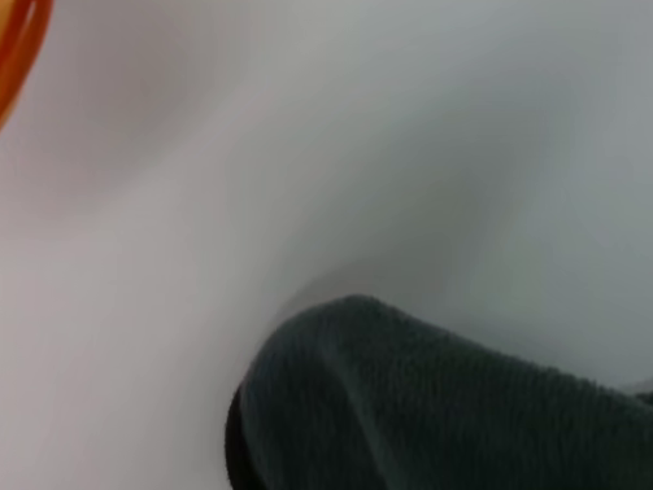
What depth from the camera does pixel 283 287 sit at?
216mm

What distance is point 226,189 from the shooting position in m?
0.21

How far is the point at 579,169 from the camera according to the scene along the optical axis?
21.3 cm

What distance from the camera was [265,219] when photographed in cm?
21.2

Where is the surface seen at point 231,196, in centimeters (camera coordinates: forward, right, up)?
(21.0, -2.5, 1.3)

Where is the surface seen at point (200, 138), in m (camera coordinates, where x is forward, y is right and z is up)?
(0.206, -0.032, 0.027)

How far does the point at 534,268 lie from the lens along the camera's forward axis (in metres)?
0.22

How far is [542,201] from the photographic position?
8.46 inches

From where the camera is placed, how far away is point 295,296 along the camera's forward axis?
217 millimetres

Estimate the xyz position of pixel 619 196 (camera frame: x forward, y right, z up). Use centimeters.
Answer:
(21.2, 7.7, 1.3)

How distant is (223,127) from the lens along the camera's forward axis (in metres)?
0.21

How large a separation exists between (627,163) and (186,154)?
115 mm

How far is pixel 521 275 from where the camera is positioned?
0.717 feet

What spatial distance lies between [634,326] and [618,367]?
1.2cm
